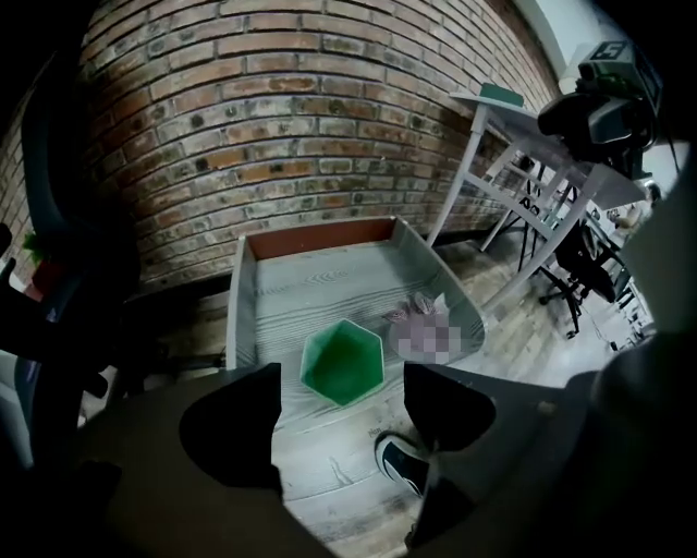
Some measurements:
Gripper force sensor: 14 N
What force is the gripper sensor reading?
The gripper force sensor reads 14 N.
Check whether the distance from the camera to the point at [369, 207] is below 10 in. Write 1 for yes and 0 for no.
0
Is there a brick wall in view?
Yes, a brick wall fills the background.
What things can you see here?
Grey tray, green hexagonal container, plastic packet, brick wall, table, chair, shoe, gripper.
What's the 3D distance the grey tray at [248, 287] to the point at [298, 396]?
about 6.7 in
camera to the grey tray at [248, 287] distance pls
about 9.1 in
Estimate the camera's range to the point at [378, 187].
about 22.6 in
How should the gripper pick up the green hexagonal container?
Grip it gently by opposite sides and keep it upright while lifting.
